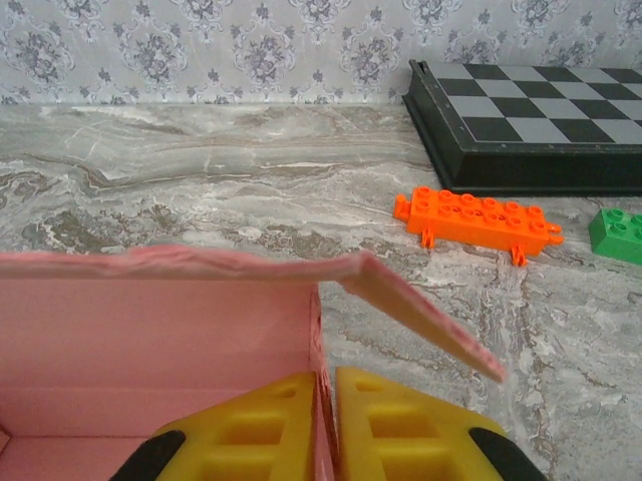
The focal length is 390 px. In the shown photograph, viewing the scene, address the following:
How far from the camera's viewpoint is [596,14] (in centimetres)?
41.3

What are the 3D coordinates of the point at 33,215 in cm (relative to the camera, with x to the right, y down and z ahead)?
(-21.4, -1.9, 28.7)

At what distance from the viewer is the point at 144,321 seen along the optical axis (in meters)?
0.12

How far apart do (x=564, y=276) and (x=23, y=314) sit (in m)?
0.30

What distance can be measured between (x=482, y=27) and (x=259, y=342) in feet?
1.43

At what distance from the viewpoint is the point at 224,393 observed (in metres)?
0.14

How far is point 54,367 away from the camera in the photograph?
0.443ft

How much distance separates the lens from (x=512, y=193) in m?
0.32

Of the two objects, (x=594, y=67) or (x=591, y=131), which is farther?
(x=594, y=67)

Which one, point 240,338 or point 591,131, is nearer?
point 240,338

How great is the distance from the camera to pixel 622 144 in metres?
0.31

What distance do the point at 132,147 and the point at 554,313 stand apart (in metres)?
0.36

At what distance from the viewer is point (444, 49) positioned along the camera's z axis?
1.405 ft

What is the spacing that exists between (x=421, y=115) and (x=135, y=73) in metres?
0.31

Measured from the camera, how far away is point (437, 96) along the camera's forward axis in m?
0.36

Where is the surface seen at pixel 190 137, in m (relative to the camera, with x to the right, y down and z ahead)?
(-0.125, -0.098, 0.369)

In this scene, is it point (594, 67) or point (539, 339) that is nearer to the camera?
point (539, 339)
